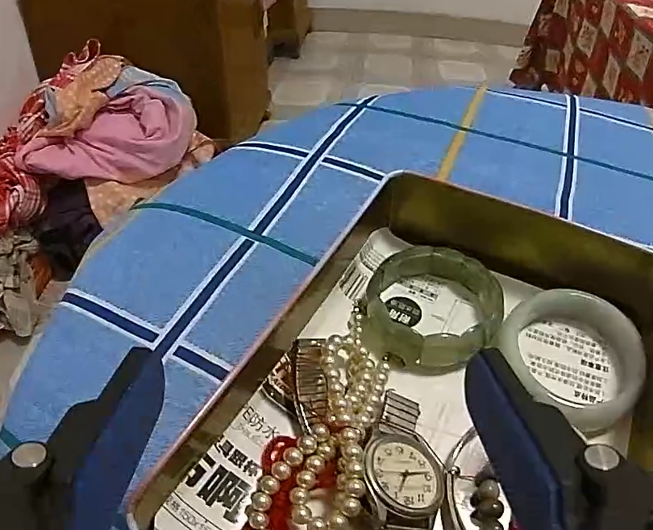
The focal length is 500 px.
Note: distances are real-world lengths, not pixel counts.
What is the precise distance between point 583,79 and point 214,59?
2.867ft

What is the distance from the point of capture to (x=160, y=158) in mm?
1022

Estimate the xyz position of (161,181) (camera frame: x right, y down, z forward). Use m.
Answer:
(-0.370, -0.184, 1.061)

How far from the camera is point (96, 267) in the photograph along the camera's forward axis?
24.2cm

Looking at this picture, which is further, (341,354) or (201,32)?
(201,32)

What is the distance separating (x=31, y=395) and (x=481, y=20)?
7.517 ft

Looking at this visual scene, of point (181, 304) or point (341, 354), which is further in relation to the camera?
point (181, 304)

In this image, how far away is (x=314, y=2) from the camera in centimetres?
204.7

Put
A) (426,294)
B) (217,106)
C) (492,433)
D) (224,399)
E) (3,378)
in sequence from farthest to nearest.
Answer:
(217,106)
(3,378)
(426,294)
(224,399)
(492,433)

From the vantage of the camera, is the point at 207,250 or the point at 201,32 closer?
the point at 207,250

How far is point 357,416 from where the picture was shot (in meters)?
0.18

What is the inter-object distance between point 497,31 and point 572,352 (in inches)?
86.37

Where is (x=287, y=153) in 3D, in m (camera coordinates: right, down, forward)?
(-0.025, -0.071, 0.312)

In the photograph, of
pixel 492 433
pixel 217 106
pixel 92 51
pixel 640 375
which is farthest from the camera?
pixel 217 106

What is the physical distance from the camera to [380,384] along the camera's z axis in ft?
0.65

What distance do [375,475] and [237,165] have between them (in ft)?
0.69

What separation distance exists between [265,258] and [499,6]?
219.4cm

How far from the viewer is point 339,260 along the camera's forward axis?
21.2 centimetres

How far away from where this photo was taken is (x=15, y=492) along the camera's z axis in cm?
6.2

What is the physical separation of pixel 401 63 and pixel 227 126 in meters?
0.96

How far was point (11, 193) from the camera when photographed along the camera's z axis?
0.88 meters

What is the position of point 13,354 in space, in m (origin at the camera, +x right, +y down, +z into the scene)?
(-0.665, 0.204, 0.900)

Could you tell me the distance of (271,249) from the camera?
25.3cm
